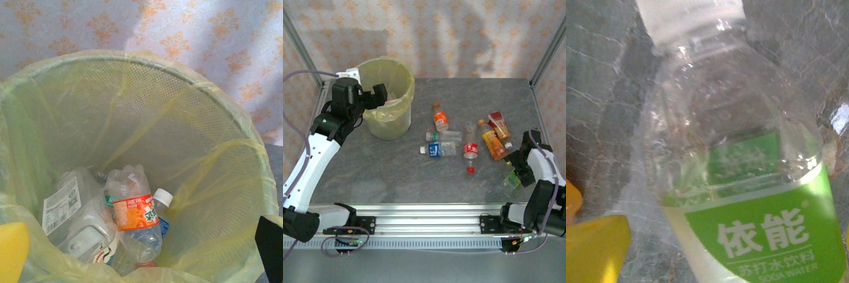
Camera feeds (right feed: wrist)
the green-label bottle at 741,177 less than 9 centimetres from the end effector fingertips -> Yep.
